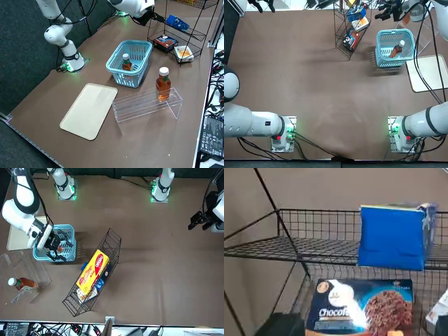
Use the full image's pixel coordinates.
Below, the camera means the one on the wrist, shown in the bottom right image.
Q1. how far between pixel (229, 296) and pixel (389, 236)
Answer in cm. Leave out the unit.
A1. 45.9

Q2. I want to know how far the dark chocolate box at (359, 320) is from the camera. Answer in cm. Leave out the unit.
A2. 45.9

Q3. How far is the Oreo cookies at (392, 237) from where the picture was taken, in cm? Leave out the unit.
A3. 26.0

